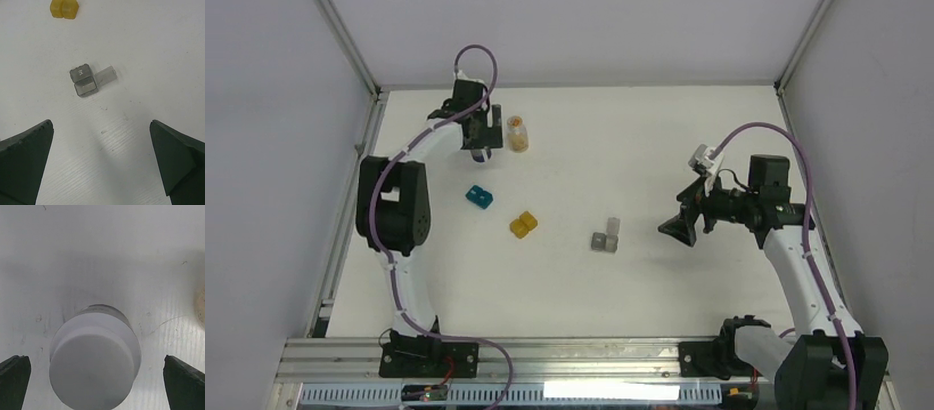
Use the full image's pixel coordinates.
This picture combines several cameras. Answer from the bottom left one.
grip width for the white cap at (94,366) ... 4.9 cm
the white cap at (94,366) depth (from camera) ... 11.3 cm
